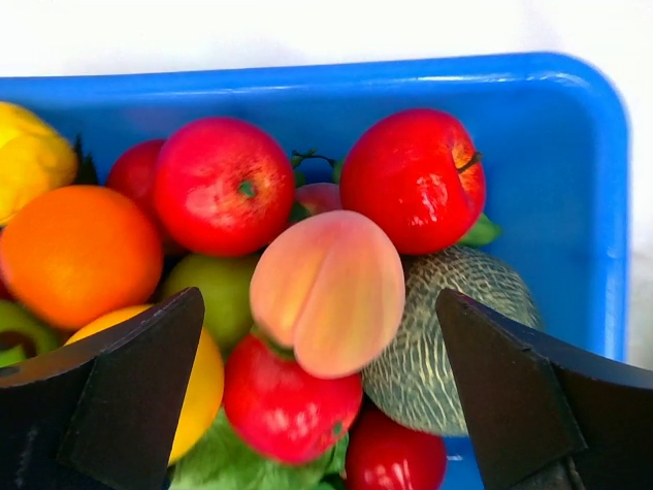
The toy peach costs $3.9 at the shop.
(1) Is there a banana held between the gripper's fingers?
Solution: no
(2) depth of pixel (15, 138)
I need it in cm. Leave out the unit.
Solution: 20.9
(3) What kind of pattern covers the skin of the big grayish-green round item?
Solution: a net-like pattern
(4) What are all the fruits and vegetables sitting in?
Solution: a blue bin
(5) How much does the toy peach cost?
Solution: $3.9
